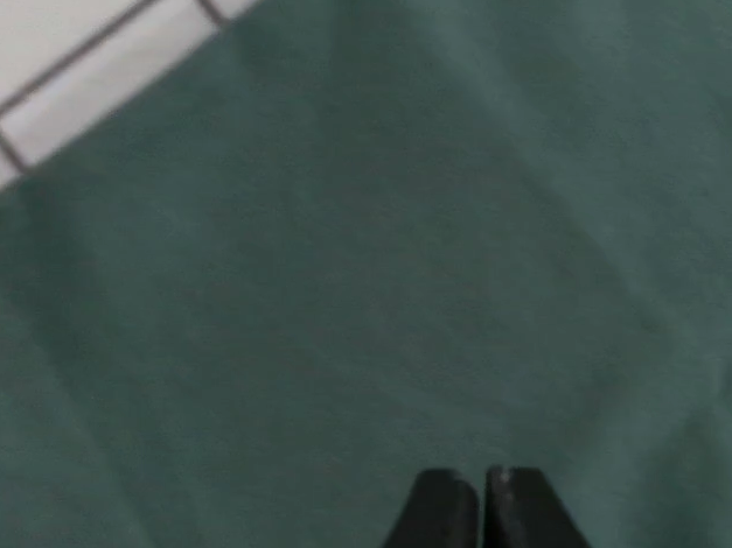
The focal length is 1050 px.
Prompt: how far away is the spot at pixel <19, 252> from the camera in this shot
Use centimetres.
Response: 20.7 centimetres

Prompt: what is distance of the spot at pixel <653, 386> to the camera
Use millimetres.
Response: 207 millimetres

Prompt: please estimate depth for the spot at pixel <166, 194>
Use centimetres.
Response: 20.7 centimetres

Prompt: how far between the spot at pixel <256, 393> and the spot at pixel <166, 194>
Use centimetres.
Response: 4.3 centimetres

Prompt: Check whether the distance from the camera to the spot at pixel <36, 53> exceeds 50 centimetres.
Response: no

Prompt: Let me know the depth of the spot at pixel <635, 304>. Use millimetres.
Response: 205 millimetres

